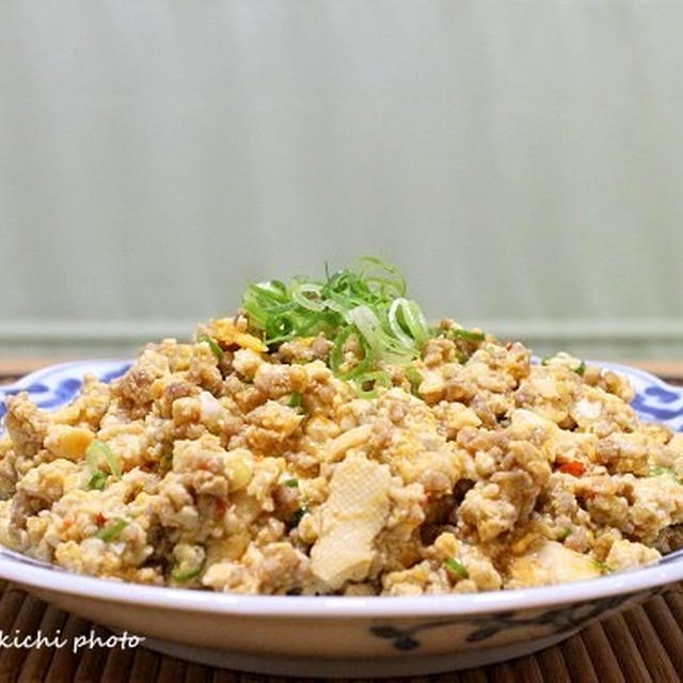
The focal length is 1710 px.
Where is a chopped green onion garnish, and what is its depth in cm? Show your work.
Position in the image: (343, 315)
Edge pixels: (242, 302), (426, 326)
Size in pixels = sqrt((426 - 242)^2 + (326 - 302)^2) = 186 px
True size: about 5.2 cm
Depth = focal length * true size / size in pixels = 1710 * 5.2 / 186 = 47.8 cm
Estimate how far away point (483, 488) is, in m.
0.41
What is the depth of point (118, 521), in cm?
40.4
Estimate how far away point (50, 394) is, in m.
0.54
